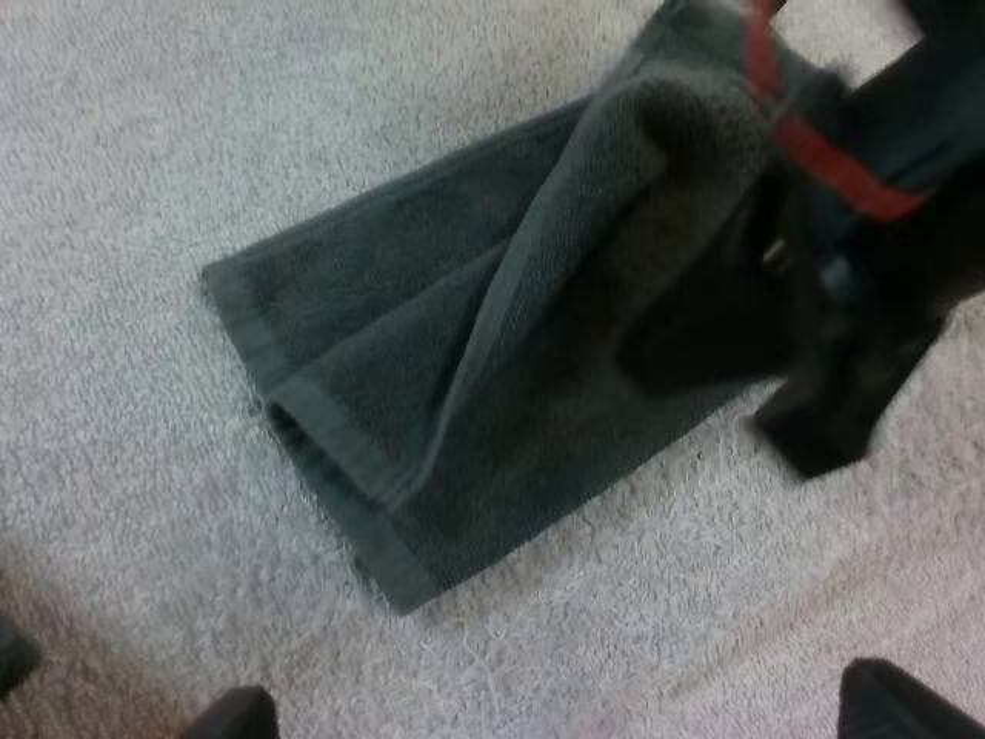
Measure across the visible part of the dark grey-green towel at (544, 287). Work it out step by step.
Actual size ≈ 13.1 cm
Opposite edges: (466, 151), (644, 461)
Apparent size = √((644 − 466)² + (461 − 151)²) = 357 px
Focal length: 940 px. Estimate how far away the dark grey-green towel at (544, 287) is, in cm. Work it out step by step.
Depth = focal length × actual size / apparent size = 940 × 13.1 / 357 = 34.5 cm
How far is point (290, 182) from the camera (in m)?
0.324
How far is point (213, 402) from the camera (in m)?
0.299
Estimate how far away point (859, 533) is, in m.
0.356
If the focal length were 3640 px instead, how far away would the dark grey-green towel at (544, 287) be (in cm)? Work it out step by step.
Depth = focal length × actual size / apparent size = 3640 × 13.1 / 357 = 133.6 cm
